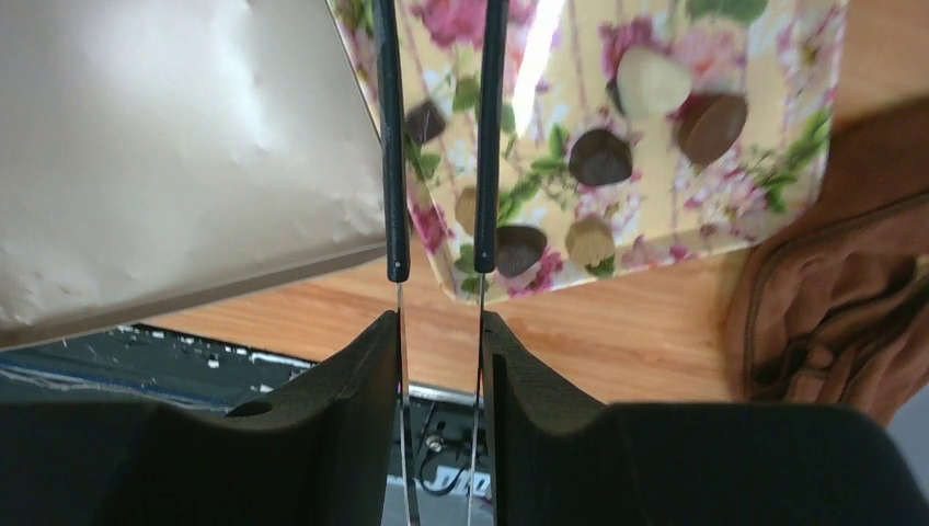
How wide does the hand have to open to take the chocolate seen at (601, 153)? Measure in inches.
1.2

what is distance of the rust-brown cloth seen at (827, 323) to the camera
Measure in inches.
11.9

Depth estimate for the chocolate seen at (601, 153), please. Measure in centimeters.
23.6

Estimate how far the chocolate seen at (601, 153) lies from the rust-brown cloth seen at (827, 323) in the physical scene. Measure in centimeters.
20.2

